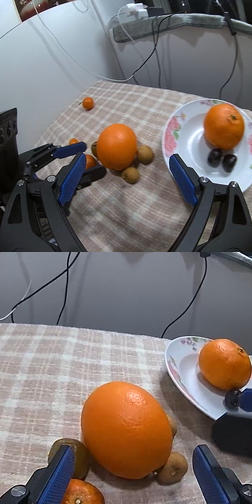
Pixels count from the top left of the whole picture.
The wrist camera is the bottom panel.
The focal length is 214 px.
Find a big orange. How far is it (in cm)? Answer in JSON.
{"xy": [127, 429], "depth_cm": 13.3}
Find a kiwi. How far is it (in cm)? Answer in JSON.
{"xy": [81, 460], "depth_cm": 14.2}
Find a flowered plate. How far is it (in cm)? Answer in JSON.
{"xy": [190, 373], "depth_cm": 27.5}
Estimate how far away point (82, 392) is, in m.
0.218
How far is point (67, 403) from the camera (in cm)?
20.4
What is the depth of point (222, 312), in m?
0.489
